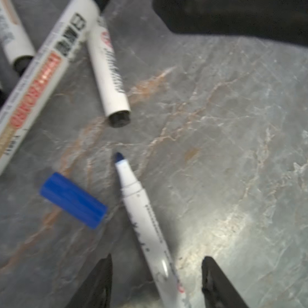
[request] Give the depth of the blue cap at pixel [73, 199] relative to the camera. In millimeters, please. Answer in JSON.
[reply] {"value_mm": 99}
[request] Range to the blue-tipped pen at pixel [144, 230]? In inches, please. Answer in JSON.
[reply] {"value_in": 4.1}
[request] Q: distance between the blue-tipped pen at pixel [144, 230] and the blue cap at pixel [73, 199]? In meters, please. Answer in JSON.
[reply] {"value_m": 0.041}
